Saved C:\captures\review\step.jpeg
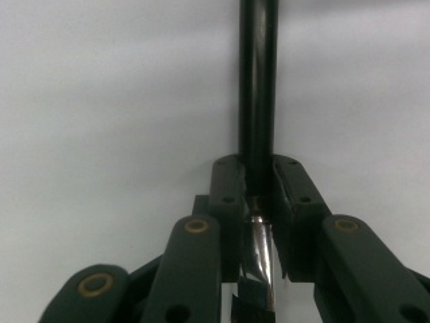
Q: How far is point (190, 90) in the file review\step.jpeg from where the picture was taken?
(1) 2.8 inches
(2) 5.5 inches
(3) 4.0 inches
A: (3) 4.0 inches
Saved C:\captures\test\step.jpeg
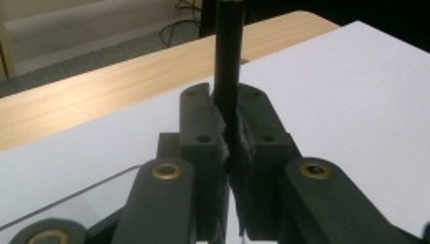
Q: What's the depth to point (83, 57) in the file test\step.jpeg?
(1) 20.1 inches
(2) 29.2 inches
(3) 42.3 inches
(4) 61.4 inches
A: (4) 61.4 inches
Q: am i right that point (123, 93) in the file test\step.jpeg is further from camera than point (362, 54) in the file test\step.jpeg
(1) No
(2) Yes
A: (1) No
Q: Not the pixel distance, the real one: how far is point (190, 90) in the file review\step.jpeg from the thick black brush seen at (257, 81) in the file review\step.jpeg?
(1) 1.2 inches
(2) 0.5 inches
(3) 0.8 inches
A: (1) 1.2 inches
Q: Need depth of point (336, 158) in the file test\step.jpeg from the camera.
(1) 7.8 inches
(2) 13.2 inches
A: (2) 13.2 inches
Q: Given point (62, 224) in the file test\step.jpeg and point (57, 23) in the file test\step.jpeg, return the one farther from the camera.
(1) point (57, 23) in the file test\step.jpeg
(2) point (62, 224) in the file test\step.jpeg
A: (1) point (57, 23) in the file test\step.jpeg
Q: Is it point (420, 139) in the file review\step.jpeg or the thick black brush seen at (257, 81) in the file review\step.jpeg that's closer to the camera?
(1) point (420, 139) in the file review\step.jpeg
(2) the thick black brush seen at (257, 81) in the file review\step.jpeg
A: (2) the thick black brush seen at (257, 81) in the file review\step.jpeg
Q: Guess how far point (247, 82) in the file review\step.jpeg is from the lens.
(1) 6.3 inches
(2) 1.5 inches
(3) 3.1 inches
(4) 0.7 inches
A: (3) 3.1 inches
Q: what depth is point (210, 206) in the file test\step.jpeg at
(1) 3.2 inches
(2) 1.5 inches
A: (1) 3.2 inches
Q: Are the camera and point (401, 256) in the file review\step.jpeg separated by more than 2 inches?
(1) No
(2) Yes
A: (2) Yes
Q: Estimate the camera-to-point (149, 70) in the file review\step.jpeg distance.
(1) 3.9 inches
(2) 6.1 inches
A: (1) 3.9 inches
